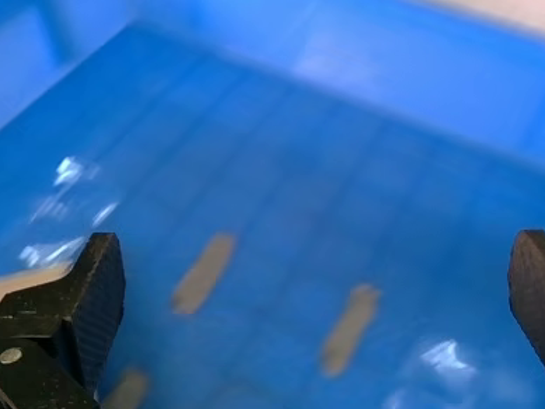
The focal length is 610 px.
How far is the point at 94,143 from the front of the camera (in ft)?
1.137

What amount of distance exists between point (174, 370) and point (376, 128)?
18.8 centimetres

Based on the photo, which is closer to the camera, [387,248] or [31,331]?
[31,331]

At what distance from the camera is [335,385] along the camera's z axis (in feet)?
0.839

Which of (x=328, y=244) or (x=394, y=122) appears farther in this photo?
(x=394, y=122)

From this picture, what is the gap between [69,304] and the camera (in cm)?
12.4

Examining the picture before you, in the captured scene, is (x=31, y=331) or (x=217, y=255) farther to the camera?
(x=217, y=255)

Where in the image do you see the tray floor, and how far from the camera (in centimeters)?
(406, 195), 32.9 centimeters

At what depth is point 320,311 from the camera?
28.0 cm

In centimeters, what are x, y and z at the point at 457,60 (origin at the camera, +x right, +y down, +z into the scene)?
(10.2, -7.9, 33.5)

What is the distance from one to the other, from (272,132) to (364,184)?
6.5 centimetres

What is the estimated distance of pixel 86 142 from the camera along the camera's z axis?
1.140ft

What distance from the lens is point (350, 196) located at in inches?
12.86

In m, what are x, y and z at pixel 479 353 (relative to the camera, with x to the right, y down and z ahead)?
(0.091, 0.066, 0.267)

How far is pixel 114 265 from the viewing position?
0.149 metres

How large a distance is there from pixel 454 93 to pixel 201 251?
0.170 m

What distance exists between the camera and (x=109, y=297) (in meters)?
0.143

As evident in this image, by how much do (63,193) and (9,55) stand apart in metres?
0.087
